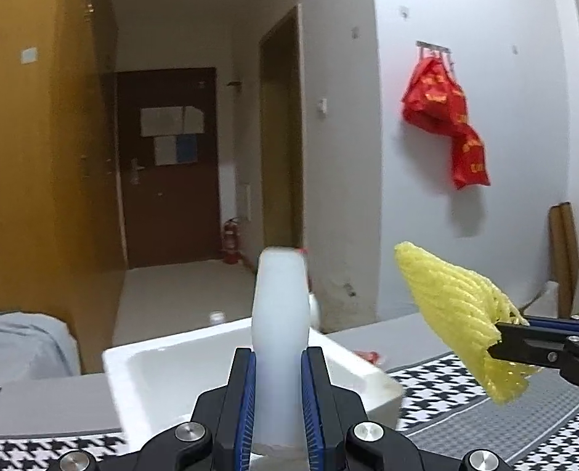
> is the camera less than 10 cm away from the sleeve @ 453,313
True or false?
False.
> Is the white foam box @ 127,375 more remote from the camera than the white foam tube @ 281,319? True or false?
True.
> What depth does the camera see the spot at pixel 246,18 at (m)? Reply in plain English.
The distance between the lens and the spot at pixel 246,18 is 3.075 m.
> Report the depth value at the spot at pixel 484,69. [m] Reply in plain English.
From the lens, the spot at pixel 484,69 is about 1.619 m away.
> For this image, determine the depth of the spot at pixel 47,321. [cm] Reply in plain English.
Looking through the camera, the spot at pixel 47,321 is about 117.5 cm away.
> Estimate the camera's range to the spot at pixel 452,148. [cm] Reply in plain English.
The spot at pixel 452,148 is at a depth of 160.6 cm.
